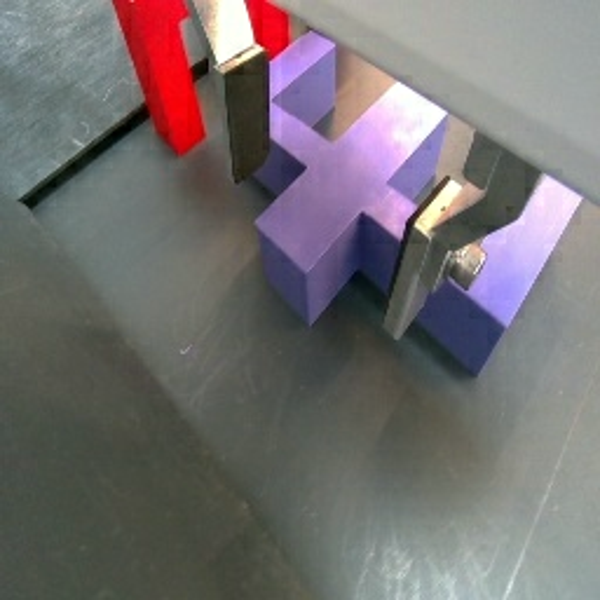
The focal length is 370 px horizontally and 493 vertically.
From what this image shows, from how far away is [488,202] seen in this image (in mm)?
91

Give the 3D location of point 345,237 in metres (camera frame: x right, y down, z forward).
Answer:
(0.022, -0.020, 0.150)

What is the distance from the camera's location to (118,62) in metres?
0.226

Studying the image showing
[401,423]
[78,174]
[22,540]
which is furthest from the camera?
[78,174]

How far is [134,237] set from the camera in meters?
0.194

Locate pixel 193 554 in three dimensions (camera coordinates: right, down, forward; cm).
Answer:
(-2.8, 5.2, 10.1)

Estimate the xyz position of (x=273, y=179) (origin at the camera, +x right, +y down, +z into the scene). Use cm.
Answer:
(-1.0, -4.9, 19.3)

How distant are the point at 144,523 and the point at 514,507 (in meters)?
0.121

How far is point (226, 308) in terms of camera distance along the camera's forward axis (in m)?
0.171

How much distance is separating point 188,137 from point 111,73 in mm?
59

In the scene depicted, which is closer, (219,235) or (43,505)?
(43,505)

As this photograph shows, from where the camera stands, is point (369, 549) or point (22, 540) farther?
point (369, 549)

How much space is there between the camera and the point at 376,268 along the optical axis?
16.2 cm

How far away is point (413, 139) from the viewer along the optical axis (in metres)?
0.168

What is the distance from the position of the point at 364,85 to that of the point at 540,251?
14.6 cm

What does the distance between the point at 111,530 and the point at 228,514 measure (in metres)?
0.036

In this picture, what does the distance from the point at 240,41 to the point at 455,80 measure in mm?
86

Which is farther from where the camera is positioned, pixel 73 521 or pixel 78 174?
pixel 78 174

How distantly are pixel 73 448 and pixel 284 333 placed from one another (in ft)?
0.281

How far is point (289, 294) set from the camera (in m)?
0.163

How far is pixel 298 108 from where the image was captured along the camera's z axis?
0.208 metres

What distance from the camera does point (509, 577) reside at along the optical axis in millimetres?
118

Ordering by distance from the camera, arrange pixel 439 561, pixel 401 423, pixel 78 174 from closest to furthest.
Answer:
1. pixel 439 561
2. pixel 401 423
3. pixel 78 174
